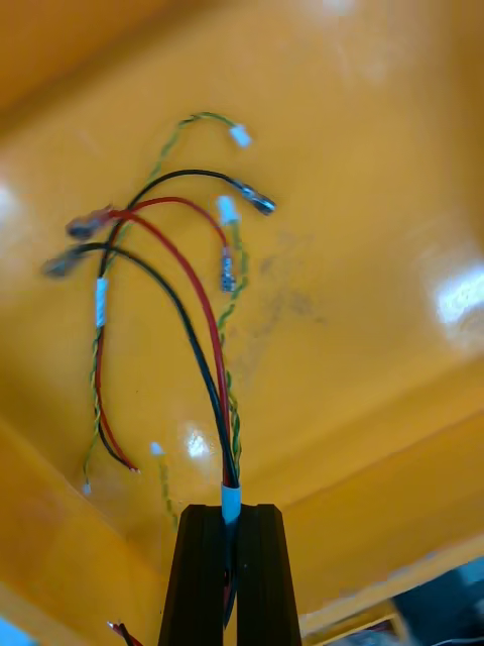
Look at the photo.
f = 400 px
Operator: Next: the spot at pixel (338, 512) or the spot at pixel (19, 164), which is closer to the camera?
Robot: the spot at pixel (19, 164)
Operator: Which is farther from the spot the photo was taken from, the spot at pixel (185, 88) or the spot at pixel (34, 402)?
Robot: the spot at pixel (34, 402)
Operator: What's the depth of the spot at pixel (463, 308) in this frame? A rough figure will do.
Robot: 9 inches
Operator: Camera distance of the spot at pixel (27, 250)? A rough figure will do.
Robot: 7 inches
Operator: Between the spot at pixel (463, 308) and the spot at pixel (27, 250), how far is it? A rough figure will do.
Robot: 9 inches
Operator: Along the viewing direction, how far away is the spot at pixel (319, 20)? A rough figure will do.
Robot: 6 inches
